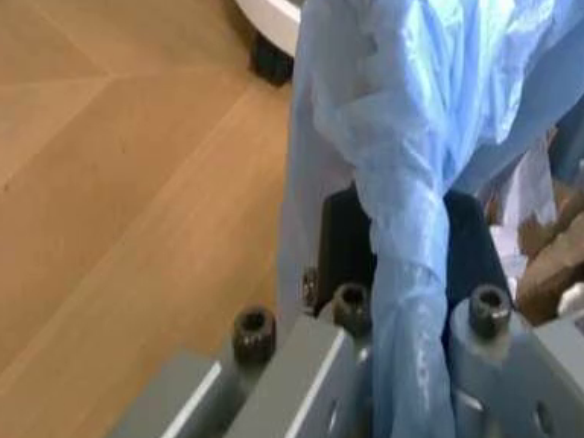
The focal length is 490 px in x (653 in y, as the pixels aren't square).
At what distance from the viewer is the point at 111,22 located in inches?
27.23

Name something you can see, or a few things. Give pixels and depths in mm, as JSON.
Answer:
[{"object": "light-blue bag", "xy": [446, 102], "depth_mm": 92}]

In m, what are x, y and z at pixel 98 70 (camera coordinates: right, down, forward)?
(-0.244, -0.143, 0.657)

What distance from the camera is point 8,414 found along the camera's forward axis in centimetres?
49.4

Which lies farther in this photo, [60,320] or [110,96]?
[110,96]

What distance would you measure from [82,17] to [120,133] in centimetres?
16.5

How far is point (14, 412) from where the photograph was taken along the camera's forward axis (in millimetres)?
495

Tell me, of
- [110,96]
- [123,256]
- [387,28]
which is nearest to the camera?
[387,28]

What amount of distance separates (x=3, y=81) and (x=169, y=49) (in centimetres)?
19.8

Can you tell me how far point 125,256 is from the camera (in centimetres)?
55.6

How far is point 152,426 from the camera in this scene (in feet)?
0.26

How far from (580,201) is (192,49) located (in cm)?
56.9

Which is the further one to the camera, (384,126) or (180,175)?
(180,175)

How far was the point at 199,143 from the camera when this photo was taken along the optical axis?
0.61 meters

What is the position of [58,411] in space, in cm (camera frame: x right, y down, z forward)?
(-21.3, 13.2, 49.6)

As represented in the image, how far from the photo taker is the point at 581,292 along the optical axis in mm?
178

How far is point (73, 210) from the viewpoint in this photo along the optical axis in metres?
0.58
